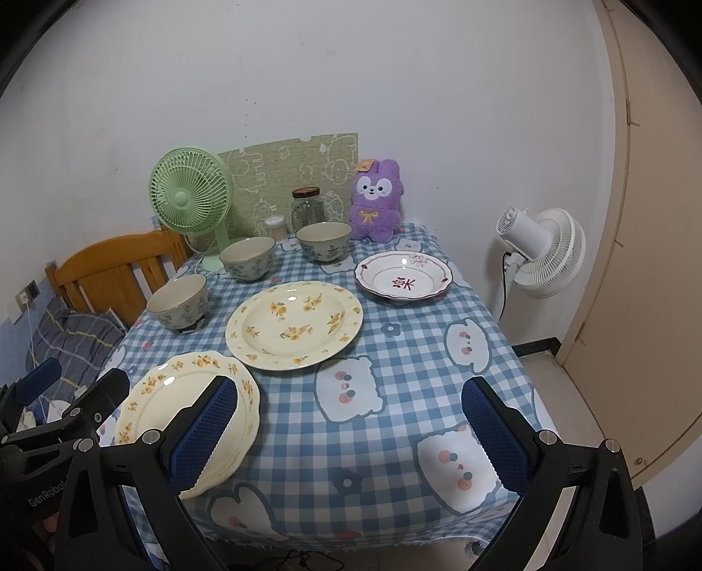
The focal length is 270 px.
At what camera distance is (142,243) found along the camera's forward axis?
2.307 feet

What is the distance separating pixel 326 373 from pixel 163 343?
31.6 cm

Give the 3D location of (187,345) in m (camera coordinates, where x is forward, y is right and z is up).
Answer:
(0.401, -0.278, -0.076)

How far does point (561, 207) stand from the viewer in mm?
748

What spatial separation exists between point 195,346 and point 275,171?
1.704 feet

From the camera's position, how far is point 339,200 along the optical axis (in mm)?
737

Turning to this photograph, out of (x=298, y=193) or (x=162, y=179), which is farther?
(x=298, y=193)

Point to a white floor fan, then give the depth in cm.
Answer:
[542, 252], 61.8 cm

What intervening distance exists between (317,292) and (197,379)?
242mm

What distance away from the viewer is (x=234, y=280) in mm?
577

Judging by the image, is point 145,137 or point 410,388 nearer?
point 410,388

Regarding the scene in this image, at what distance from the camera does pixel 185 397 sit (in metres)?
0.303

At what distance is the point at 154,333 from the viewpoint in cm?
43.2

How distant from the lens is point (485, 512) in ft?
0.581

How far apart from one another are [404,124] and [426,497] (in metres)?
0.789

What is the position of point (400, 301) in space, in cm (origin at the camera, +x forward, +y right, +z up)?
(46.1, 8.8, 0.0)

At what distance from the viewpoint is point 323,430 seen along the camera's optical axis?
0.276 m

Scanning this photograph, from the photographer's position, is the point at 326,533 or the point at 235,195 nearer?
the point at 326,533
